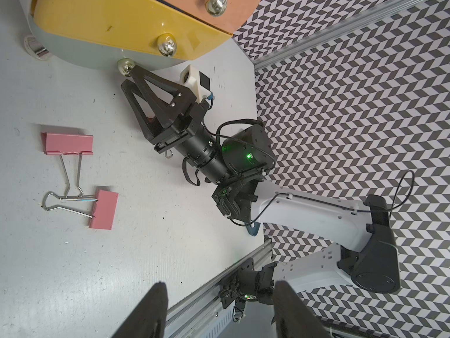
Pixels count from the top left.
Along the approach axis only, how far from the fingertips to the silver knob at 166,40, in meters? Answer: 0.193 m
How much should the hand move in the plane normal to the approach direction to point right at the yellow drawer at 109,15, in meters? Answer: 0.087 m left, 0.126 m up
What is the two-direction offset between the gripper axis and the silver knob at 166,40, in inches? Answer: 2.0 in left, 4.5 in up
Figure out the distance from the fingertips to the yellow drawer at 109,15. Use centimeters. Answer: 21.1 cm
